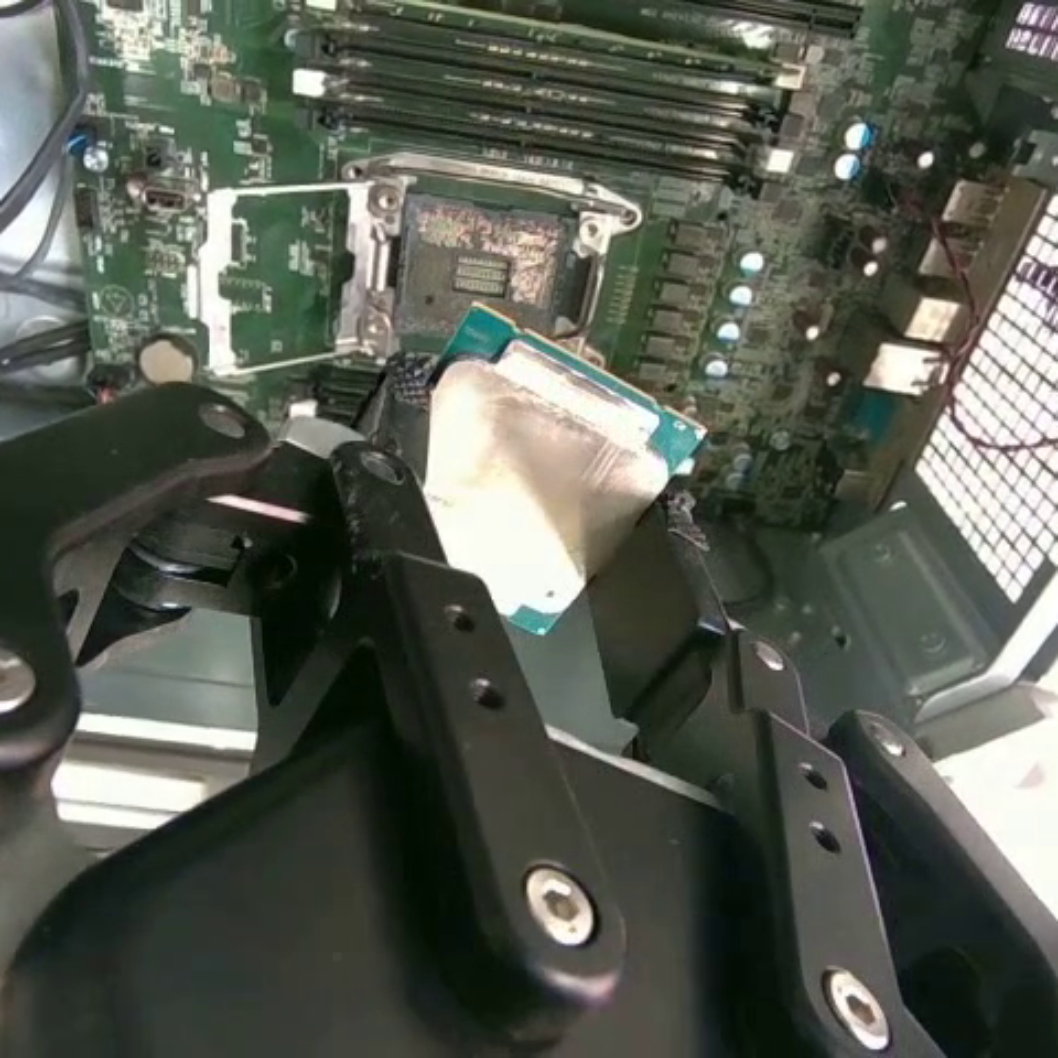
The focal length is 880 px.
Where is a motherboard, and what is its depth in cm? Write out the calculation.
Pixel: (686, 188)
Edge pixels: (87, 264), (926, 264)
Apparent span = 926 - 87 = 839 px
True span: about 29.3 cm
Depth = focal length * true span / apparent span = 880 * 29.3 / 839 = 30.7 cm
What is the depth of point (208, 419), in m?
0.101
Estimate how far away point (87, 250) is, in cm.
31.1
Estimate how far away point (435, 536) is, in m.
0.103
